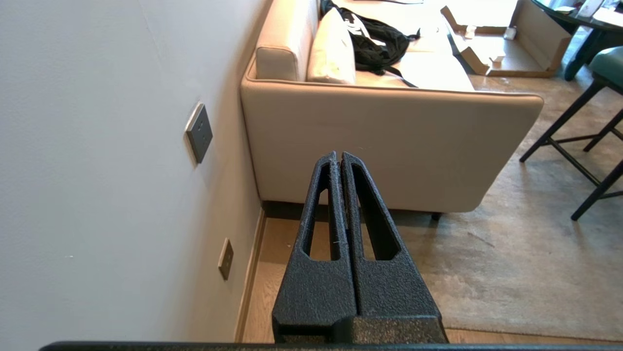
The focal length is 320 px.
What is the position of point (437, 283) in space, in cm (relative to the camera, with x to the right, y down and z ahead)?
(47.7, 38.7, 119.6)

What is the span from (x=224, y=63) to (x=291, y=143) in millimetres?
340

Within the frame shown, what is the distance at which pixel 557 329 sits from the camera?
3.605 ft

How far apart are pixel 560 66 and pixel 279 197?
2.39m

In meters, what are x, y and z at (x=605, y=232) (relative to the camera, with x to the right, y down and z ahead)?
(1.266, 0.221, 1.358)

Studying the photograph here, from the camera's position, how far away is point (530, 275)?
4.021ft

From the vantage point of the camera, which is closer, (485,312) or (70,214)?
(70,214)

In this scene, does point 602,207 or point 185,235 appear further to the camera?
point 602,207

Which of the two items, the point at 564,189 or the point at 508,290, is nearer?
the point at 508,290

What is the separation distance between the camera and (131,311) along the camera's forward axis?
0.44 m

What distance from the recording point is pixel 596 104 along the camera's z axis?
198.6cm

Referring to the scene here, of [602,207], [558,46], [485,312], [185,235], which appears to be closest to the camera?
[185,235]

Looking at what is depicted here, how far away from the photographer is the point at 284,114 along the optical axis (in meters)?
0.93

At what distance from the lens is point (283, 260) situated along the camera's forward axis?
4.115ft

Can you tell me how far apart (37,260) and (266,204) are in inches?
43.46

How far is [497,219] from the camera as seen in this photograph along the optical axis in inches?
54.84

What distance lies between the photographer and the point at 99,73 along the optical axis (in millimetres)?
346

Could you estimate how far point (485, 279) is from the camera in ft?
3.97

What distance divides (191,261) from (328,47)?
0.80m

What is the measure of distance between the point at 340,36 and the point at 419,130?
1.573 ft

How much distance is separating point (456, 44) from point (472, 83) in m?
0.34

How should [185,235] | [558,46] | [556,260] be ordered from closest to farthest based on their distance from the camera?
[185,235] < [556,260] < [558,46]

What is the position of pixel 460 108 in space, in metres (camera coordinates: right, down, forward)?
(0.414, -0.200, 0.875)
